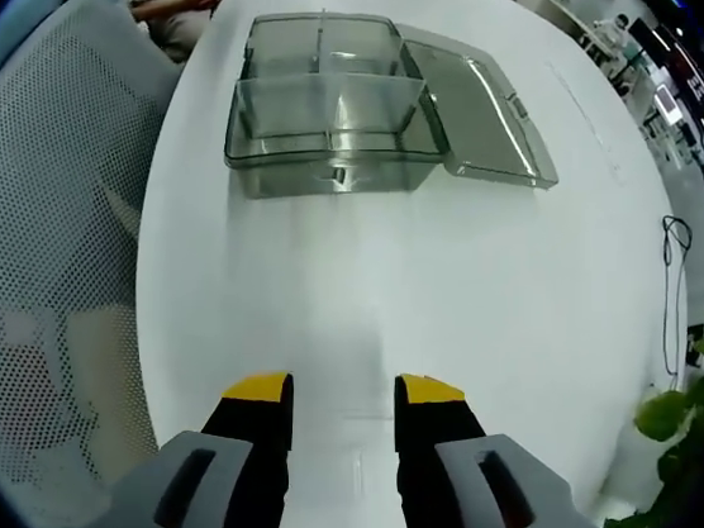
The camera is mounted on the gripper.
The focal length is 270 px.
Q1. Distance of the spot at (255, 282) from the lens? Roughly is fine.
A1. 0.14 m

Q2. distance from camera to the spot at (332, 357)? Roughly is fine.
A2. 0.14 m

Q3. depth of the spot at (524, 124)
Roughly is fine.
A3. 0.17 m

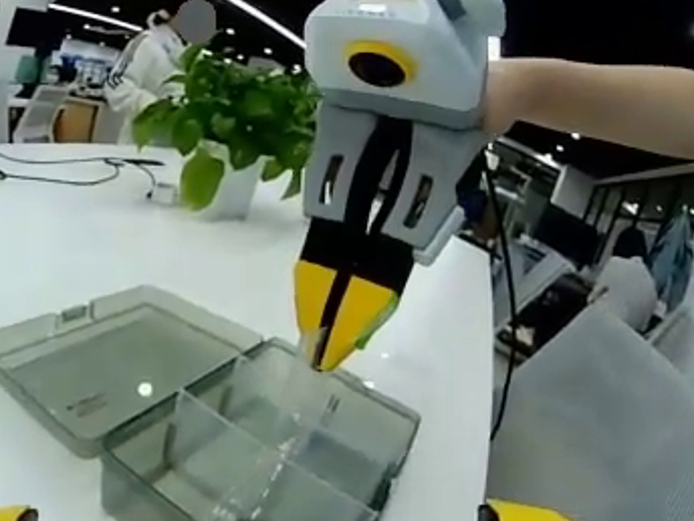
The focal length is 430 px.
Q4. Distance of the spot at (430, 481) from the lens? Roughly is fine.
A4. 0.27 m

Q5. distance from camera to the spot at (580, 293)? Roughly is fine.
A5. 2.53 m

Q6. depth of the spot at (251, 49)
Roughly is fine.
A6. 4.87 m

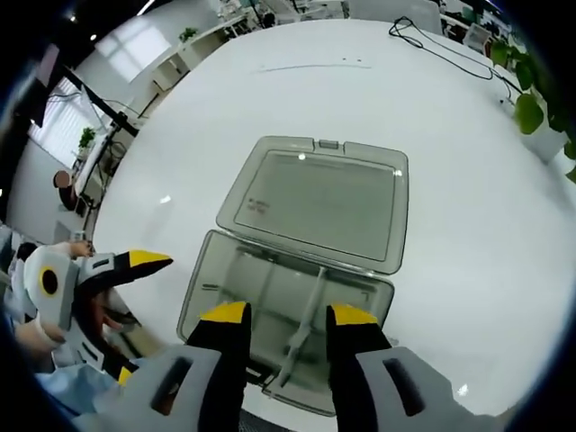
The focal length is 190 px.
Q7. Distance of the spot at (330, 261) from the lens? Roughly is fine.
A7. 0.14 m

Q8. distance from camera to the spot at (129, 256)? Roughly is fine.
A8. 0.14 m

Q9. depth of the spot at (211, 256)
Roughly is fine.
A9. 0.17 m

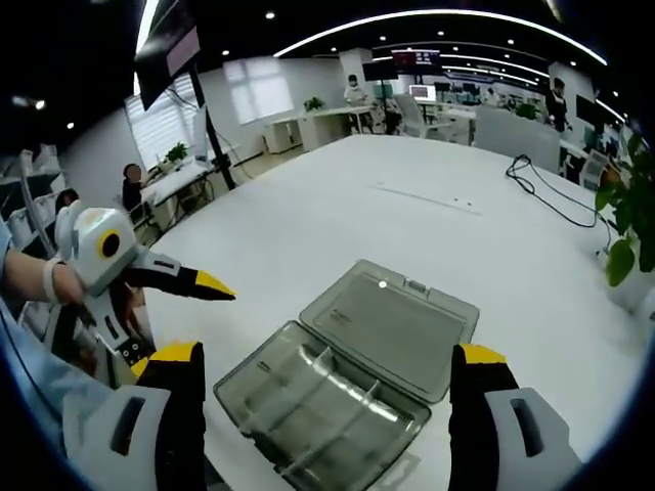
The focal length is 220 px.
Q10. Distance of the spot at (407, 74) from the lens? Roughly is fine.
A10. 1.79 m

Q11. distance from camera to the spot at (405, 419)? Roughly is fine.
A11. 0.14 m

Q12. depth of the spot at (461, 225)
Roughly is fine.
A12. 0.34 m

